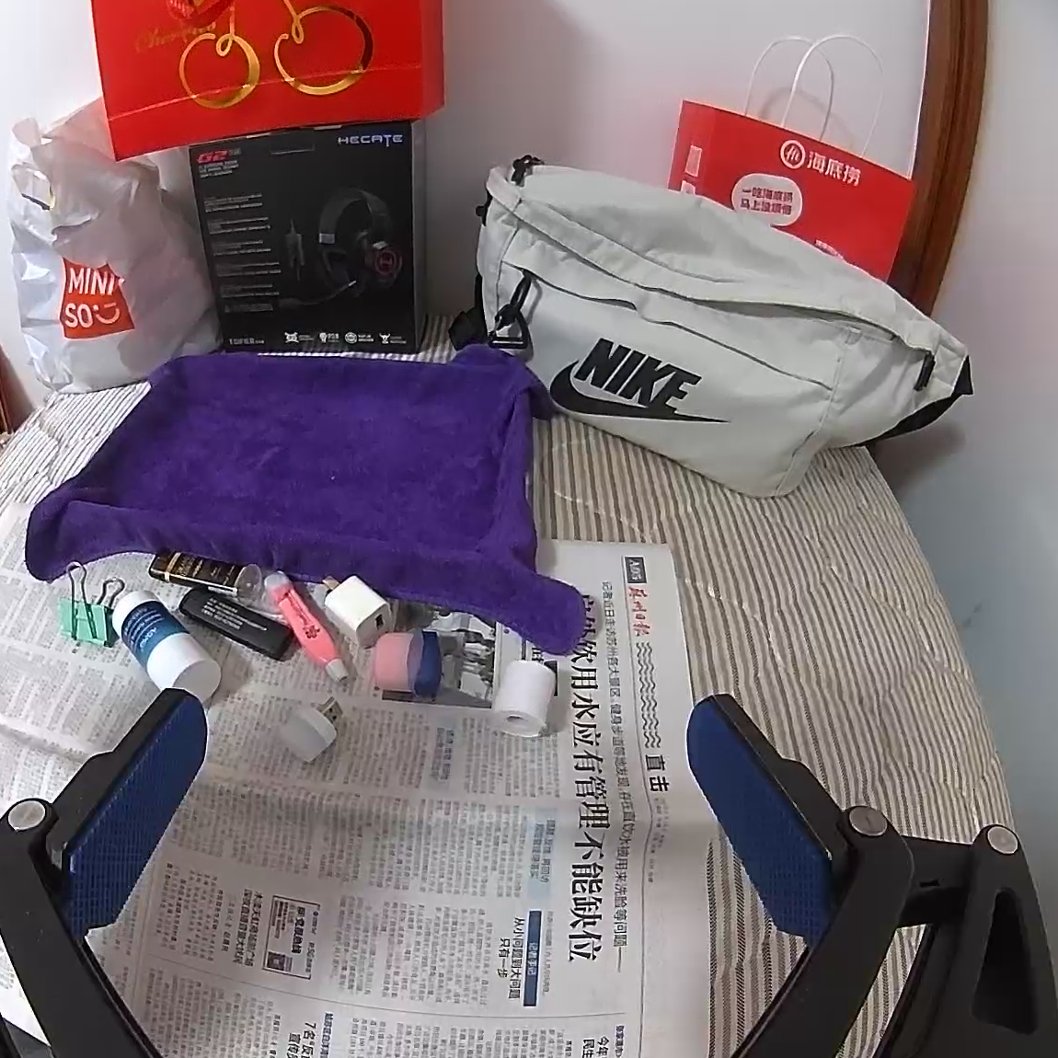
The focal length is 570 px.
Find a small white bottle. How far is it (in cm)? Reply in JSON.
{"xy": [147, 627], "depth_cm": 28.6}
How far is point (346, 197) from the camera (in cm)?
42.8
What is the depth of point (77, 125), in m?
0.325
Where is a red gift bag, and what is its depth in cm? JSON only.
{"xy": [827, 195], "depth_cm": 36.1}
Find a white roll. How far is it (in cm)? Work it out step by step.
Position in the image: (525, 689)
Endpoints: (514, 735), (534, 660)
Apparent size = √((534 − 514)² + (735 − 660)²) = 78 px
Real size ≈ 4.1 cm
Distance from the camera = focal length × real size / apparent size = 570 × 4.1 / 78 = 30.0 cm
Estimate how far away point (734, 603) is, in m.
0.340
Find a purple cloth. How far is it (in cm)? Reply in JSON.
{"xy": [387, 474], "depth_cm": 41.5}
